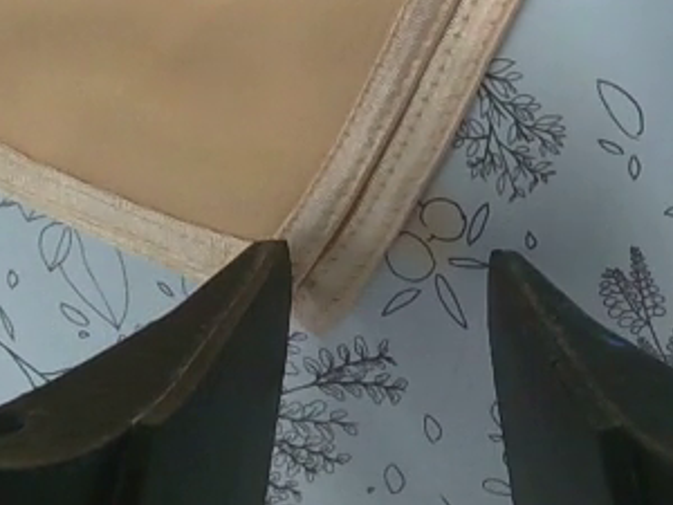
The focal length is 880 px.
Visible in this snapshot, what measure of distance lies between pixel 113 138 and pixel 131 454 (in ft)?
0.340

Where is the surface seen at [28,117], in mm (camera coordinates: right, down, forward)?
(-56, -25, 163)

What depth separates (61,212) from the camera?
171 mm

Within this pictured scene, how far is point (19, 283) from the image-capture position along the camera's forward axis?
0.596ft

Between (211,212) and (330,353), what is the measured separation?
0.035 meters

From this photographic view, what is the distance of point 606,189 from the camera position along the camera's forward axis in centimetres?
14.3

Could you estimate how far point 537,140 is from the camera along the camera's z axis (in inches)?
5.59

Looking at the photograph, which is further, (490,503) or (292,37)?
(490,503)

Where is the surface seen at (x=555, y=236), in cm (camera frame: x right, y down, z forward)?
(3.7, -0.3, 14.9)

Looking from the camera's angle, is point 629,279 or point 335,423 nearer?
point 629,279

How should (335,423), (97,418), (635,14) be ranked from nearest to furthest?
(97,418) → (635,14) → (335,423)

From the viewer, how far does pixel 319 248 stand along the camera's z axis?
0.528 ft

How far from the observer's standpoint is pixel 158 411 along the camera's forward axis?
8.0 centimetres

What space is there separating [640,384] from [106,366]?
5.4 centimetres

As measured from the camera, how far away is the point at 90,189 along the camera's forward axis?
167 mm

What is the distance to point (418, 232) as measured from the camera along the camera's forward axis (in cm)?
15.5

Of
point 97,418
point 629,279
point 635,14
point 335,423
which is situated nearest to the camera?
point 97,418

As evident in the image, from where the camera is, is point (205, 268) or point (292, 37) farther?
point (205, 268)

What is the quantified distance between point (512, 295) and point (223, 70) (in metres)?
0.065

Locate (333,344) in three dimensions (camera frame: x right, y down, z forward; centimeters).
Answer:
(0.0, 1.7, 17.0)

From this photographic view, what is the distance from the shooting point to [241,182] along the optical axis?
159 mm

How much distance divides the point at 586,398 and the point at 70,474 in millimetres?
48
